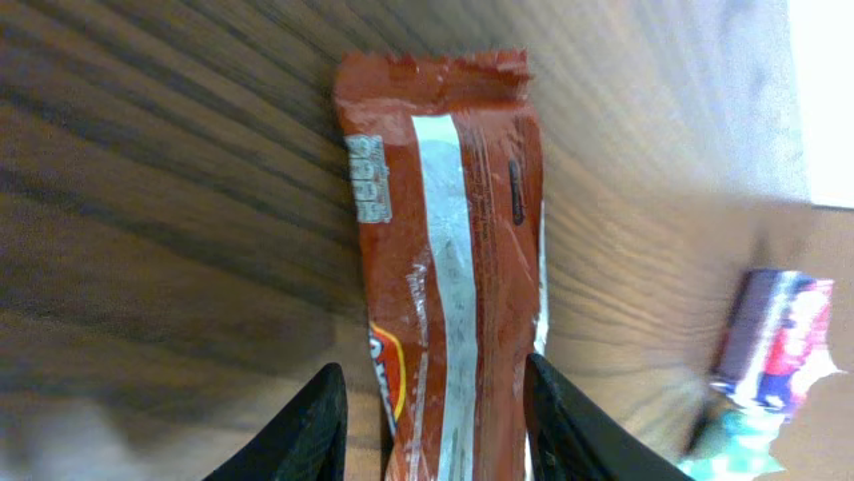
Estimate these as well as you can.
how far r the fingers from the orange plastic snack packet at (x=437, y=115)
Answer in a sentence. Measured at the fingertips, my distance to the orange plastic snack packet at (x=437, y=115) is 2.6 inches.
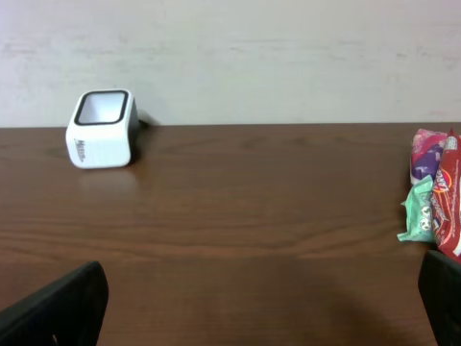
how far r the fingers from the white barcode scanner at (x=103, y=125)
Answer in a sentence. Measured at the fingertips, my distance to the white barcode scanner at (x=103, y=125) is 16.8 inches.
